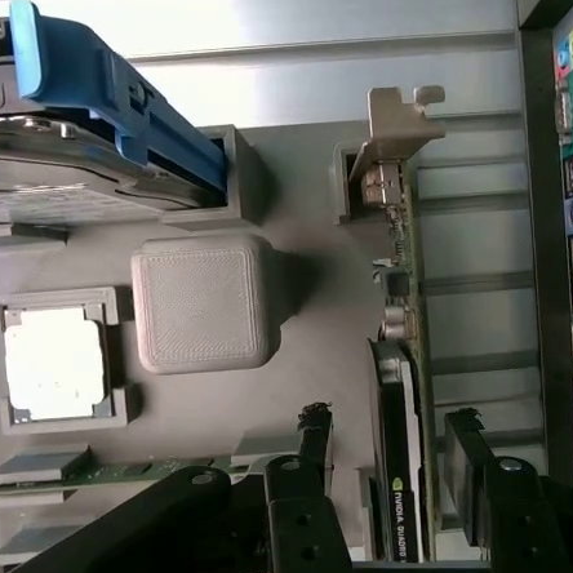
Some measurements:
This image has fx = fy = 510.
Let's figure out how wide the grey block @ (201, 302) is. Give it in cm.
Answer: Around 3.0 centimetres, I'd say.
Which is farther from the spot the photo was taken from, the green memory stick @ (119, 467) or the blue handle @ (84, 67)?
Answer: The green memory stick is more distant.
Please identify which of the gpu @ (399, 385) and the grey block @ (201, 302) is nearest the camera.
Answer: The grey block.
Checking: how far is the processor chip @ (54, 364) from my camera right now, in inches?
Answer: Estimated at 8.9 inches.
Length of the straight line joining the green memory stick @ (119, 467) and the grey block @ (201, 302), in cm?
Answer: Somewhere around 17.5 centimetres.
